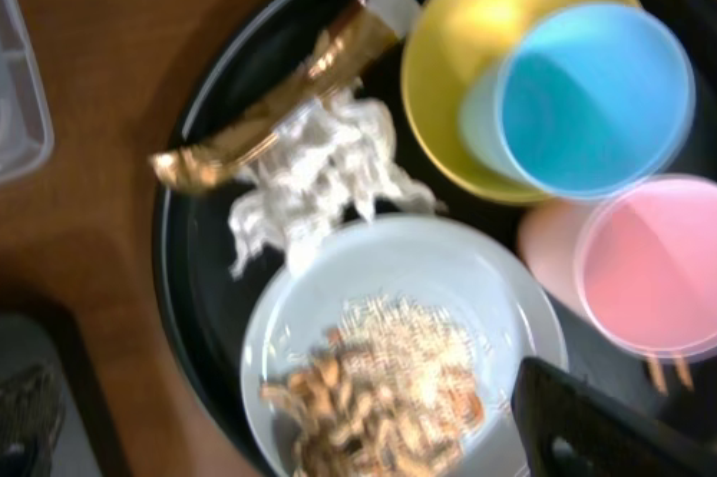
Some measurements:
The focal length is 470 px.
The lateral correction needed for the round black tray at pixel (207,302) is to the left.
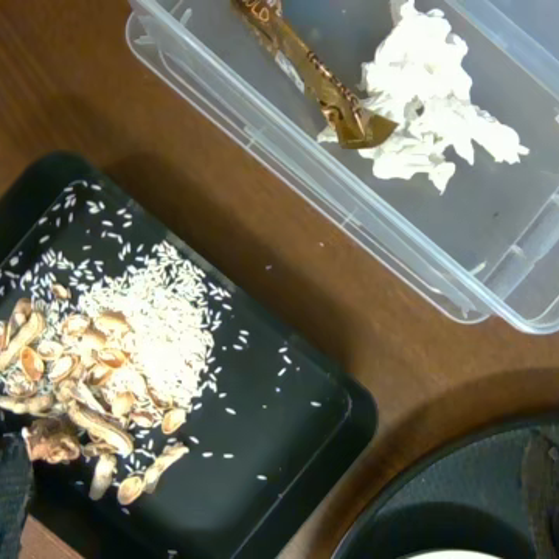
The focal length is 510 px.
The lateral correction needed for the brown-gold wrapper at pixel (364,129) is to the right.
